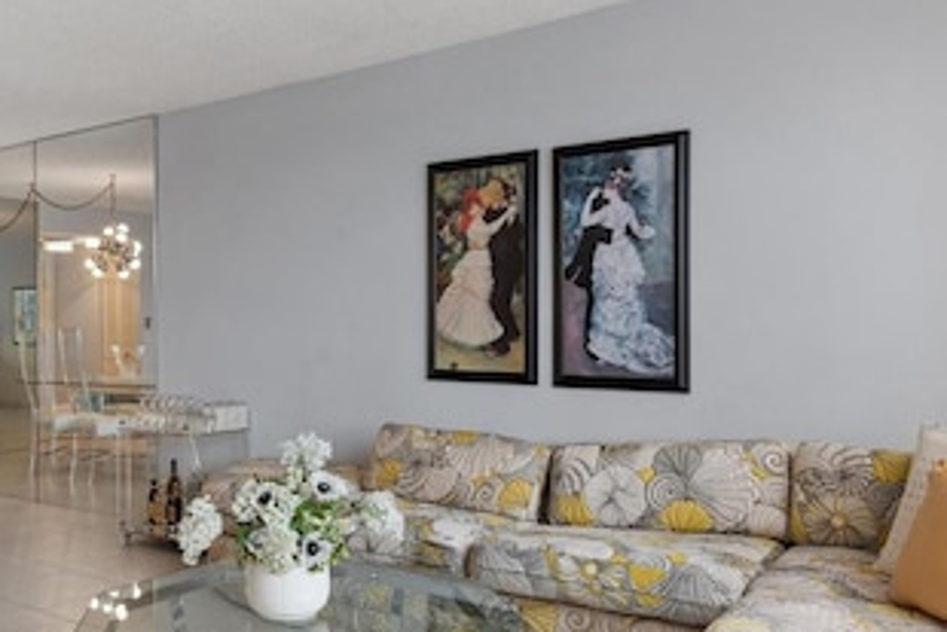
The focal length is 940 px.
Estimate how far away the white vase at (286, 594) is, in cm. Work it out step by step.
Edge pixels: (242, 591), (330, 595)
Physical size: about 24.2 cm
Apparent size = sqrt((330 - 242)^2 + (595 - 591)^2) = 88 px
Distance = focal length * physical size / apparent size = 940 * 24.2 / 88 = 258.5 cm
